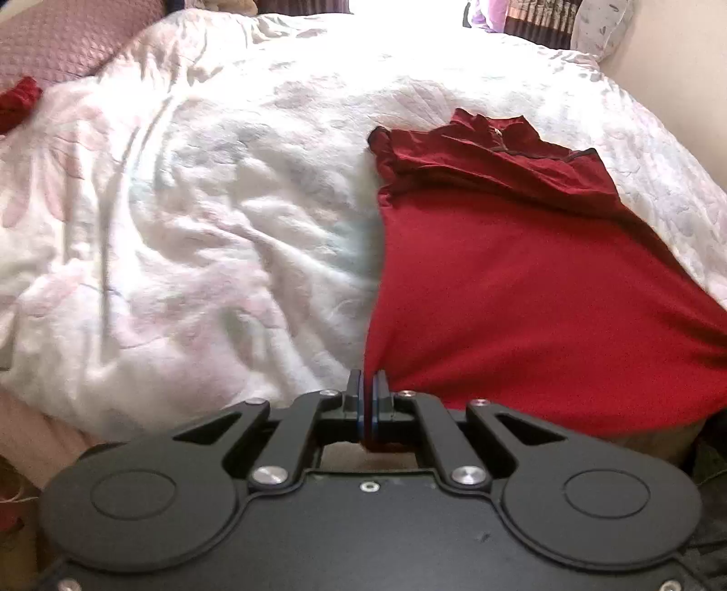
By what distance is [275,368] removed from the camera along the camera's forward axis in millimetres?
289

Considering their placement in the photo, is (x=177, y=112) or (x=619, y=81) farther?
(x=619, y=81)

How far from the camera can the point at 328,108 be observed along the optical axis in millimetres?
581

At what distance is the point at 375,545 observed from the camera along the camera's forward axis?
43 mm

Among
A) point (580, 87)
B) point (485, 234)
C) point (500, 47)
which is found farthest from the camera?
point (500, 47)

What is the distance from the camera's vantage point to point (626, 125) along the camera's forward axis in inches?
26.48

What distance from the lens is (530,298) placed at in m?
0.328

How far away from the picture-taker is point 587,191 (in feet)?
1.423

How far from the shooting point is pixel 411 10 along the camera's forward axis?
1.870 meters

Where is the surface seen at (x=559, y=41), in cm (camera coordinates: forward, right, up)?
(143.9, 116.8, 157.9)

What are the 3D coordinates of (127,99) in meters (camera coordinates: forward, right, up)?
(0.530, -0.567, 0.448)

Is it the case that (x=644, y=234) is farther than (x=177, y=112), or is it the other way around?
(x=177, y=112)

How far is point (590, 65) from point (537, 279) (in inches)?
58.93

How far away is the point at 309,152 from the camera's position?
0.488 m

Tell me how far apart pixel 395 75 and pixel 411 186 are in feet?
1.447

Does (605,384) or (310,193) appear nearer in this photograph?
(605,384)

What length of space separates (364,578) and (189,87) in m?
1.006

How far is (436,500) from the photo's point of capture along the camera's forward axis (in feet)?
0.176

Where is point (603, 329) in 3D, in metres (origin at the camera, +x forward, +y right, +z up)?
(0.308, 0.251, -0.039)

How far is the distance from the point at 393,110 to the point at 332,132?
14.3 cm

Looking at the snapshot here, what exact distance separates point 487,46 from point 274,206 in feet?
3.714

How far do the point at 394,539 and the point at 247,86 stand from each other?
865mm

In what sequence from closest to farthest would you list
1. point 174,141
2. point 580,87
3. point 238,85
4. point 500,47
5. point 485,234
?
point 485,234 < point 174,141 < point 238,85 < point 580,87 < point 500,47
